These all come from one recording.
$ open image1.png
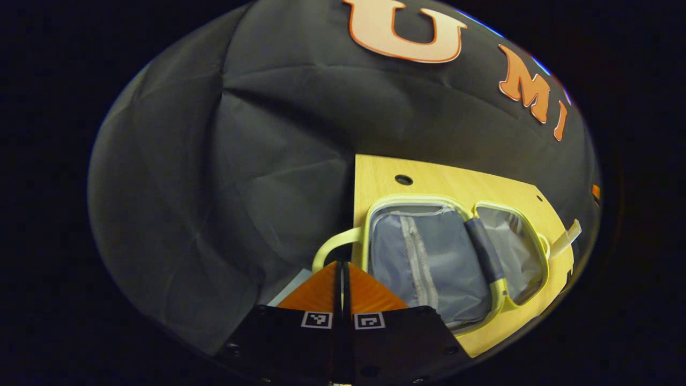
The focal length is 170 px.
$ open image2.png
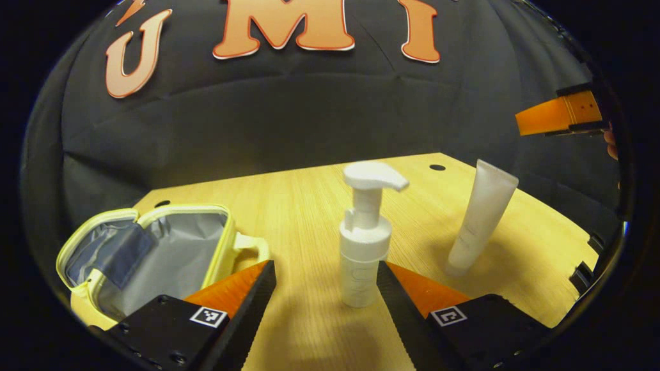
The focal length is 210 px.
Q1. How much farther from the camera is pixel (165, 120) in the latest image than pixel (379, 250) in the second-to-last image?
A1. 270 mm

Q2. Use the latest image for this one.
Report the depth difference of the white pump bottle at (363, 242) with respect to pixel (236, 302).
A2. ~64 mm

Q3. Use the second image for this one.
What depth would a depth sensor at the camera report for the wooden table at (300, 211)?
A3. ~437 mm

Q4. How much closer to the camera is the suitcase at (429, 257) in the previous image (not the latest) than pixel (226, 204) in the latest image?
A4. 304 mm

